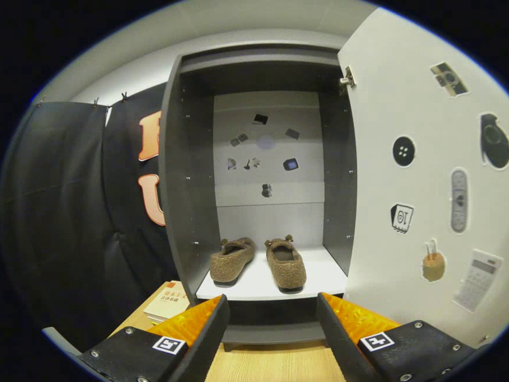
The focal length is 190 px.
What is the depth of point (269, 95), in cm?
51.3
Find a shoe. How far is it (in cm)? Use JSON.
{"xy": [281, 252], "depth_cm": 47.4}
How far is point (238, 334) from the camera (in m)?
0.41
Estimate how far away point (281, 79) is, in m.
0.41
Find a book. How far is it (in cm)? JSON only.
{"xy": [170, 303], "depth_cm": 53.5}
